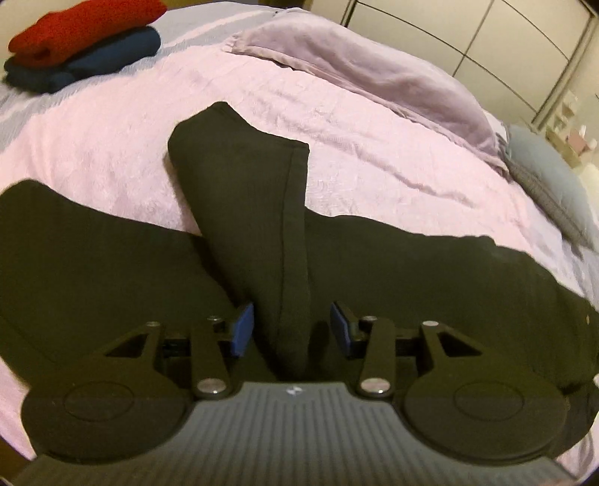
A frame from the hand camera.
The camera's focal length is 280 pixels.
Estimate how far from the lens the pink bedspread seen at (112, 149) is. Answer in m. about 0.231 meters
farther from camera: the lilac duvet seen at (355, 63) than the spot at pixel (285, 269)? yes
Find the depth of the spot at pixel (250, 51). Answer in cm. about 48.0 centimeters
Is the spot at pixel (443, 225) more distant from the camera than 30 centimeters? yes
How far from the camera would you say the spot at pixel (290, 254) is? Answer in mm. about 172 millimeters
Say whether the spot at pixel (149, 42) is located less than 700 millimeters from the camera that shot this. yes
